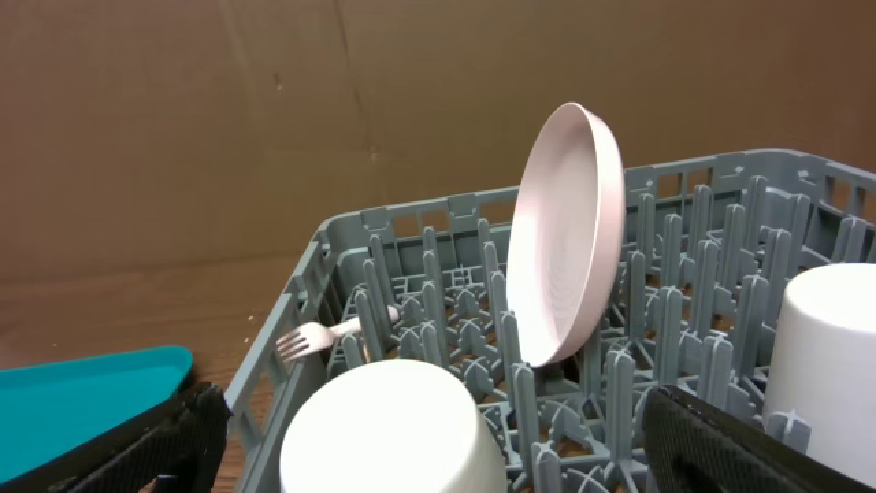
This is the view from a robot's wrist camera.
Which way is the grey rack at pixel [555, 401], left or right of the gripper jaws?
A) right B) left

A

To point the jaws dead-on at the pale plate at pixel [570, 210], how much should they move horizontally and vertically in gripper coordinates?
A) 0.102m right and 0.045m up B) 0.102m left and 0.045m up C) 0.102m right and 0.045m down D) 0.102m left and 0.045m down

C

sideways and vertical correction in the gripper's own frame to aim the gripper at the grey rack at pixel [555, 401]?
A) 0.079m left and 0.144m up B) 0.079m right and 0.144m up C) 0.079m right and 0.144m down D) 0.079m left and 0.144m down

C

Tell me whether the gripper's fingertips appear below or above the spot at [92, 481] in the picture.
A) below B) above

B

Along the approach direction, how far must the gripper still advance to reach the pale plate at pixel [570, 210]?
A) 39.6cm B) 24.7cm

B

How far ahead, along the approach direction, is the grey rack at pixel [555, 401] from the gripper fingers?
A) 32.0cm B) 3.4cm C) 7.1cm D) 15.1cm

D

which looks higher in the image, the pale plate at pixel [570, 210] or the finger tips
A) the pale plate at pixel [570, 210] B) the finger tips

A

